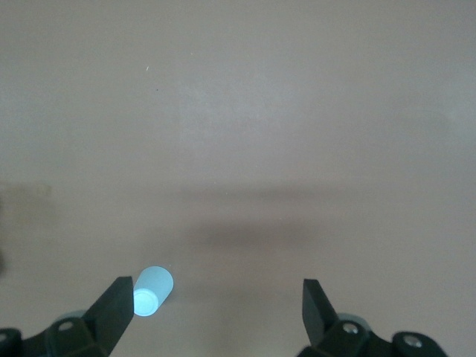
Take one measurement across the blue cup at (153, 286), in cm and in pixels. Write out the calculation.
Physical span ≈ 10.7 cm
Endpoints: (139, 315), (163, 267)
Apparent span = √((163 - 139)² + (315 - 267)²) = 54 px
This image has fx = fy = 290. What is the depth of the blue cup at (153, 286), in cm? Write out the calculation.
Depth = focal length × physical span / apparent span = 290 × 10.7 / 54 = 57.5 cm
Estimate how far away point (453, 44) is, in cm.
55.5
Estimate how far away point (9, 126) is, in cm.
57.3
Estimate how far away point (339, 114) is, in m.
0.572
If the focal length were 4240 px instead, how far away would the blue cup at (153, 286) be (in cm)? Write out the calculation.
Depth = focal length × physical span / apparent span = 4240 × 10.7 / 54 = 840.1 cm
